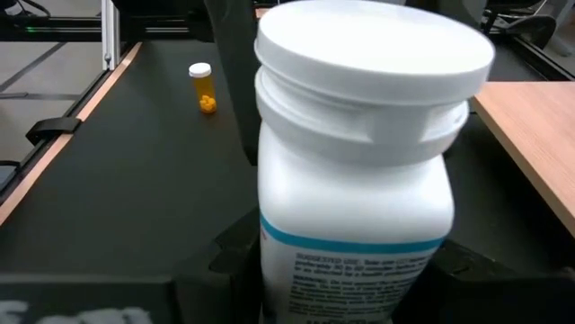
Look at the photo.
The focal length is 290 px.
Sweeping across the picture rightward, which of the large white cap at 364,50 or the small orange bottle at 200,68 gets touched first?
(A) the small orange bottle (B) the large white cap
(A)

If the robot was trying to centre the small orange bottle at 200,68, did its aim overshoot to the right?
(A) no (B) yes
(B)

